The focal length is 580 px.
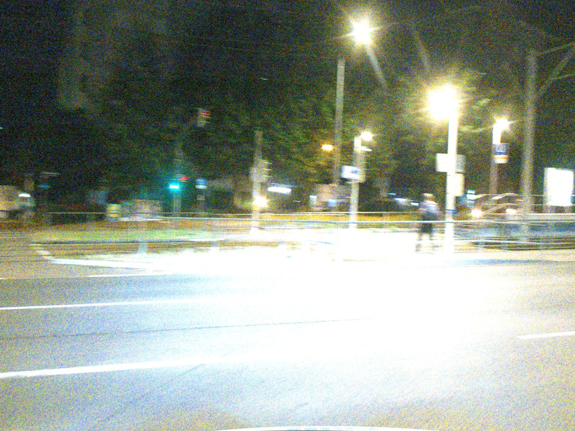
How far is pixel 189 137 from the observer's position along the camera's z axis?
44.6m

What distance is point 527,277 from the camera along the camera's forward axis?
11920mm

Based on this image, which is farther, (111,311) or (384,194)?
(384,194)

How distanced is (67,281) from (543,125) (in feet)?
163

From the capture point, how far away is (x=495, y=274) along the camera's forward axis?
486 inches

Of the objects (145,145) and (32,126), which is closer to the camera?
(145,145)

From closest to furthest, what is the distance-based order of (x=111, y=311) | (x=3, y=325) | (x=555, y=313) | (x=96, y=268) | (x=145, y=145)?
(x=3, y=325) → (x=111, y=311) → (x=555, y=313) → (x=96, y=268) → (x=145, y=145)

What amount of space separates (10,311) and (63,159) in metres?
38.6

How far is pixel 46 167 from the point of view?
4358 cm

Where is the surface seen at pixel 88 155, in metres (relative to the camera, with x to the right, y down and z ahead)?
(-15.45, -4.45, 45.41)

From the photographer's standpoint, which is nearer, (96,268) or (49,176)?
(96,268)

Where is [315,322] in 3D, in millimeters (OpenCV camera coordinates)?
(363, 1307, 7452)

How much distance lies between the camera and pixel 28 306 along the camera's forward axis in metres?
8.21

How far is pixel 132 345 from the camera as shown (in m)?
6.15

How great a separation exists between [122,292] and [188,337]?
3.24 metres

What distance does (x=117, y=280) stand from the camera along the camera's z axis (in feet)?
34.8

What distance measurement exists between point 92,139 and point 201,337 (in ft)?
136

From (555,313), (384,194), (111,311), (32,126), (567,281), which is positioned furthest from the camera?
(384,194)

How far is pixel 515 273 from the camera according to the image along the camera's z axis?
12.5 meters

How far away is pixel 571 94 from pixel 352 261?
1440 inches

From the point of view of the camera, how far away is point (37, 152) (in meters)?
44.1

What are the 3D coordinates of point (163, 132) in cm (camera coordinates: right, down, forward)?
(-850, -544, 4002)

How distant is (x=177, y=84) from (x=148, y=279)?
36.7m
